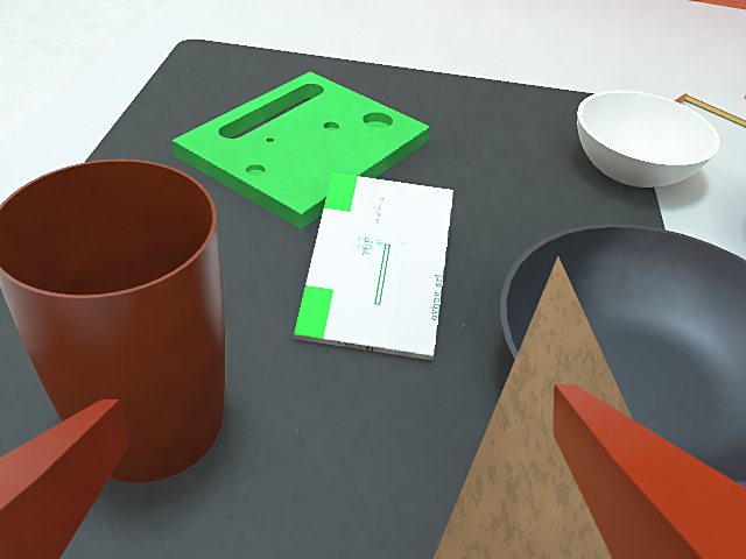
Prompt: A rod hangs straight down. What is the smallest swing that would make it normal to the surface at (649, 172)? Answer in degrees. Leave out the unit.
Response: 69

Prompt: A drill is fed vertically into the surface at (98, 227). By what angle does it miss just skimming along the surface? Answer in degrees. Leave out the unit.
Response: 1

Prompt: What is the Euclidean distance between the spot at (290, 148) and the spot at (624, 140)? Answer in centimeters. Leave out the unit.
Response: 25.1

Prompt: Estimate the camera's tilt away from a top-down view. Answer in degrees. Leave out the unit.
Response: 47

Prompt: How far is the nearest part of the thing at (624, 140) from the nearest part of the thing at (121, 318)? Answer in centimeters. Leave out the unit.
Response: 29.1

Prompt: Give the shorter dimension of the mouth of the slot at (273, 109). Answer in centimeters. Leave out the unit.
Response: 1.8

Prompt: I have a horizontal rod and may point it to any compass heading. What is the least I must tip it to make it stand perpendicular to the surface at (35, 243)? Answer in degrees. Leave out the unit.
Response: 0

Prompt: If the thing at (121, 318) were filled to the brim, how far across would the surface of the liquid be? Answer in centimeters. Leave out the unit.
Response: 7.4

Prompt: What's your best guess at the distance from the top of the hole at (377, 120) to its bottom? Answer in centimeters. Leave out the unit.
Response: 0.8

